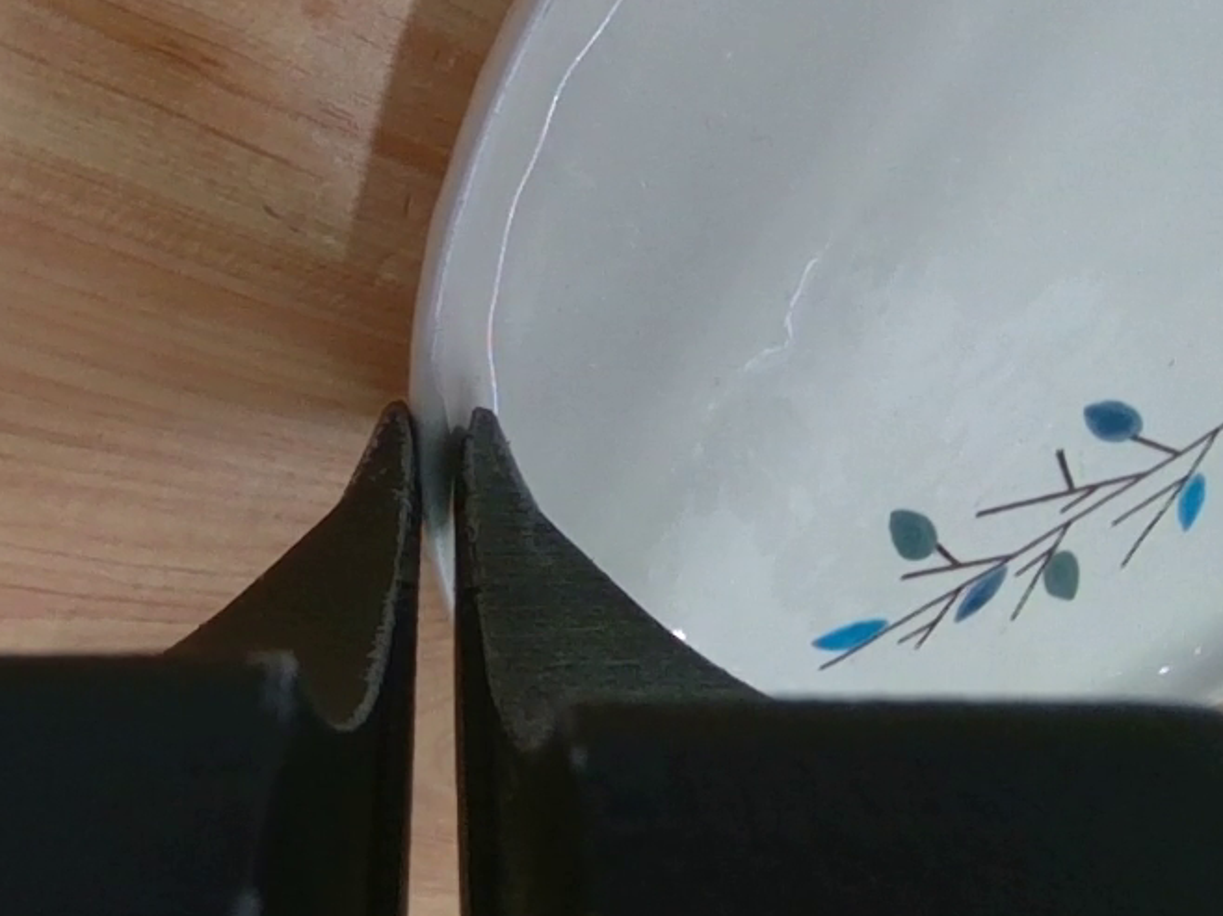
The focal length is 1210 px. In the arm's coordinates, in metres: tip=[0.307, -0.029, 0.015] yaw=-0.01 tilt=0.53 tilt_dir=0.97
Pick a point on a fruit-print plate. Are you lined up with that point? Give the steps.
Fruit-print plate: pixel (1021, 272)
Spot straight below the gripper: (428, 416)
Error right in the picture ≈ 0.086 m
Error up in the picture ≈ 0.012 m
Picture right, in the arm's axes = (cos(yaw), sin(yaw)) = (cos(-0.01), sin(-0.01)) = (1.000, -0.010)
Picture up, in the arm's axes = (-sin(yaw), cos(yaw)) = (0.010, 1.000)
Move = error right × picture right + error up × picture up = 0.086 × (1.000, -0.010) + 0.012 × (0.010, 1.000) = (0.086, 0.011) m
New position = tip + move = (0.307, -0.029) + (0.086, 0.011) = (0.393, -0.018) m
Distance to move = √(0.086² + 0.011²) = 0.087 m
Lined up (within 0.02 m)? 0.087 ≥ 0.02, so no
